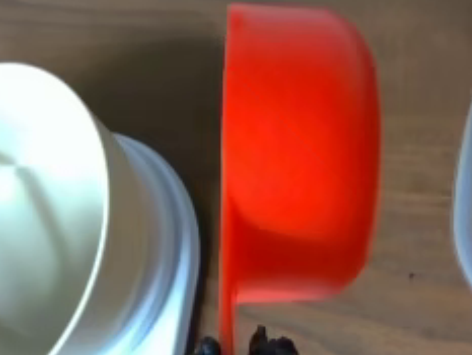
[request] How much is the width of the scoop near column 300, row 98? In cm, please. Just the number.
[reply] 2.3
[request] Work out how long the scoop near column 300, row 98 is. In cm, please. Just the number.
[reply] 4.6
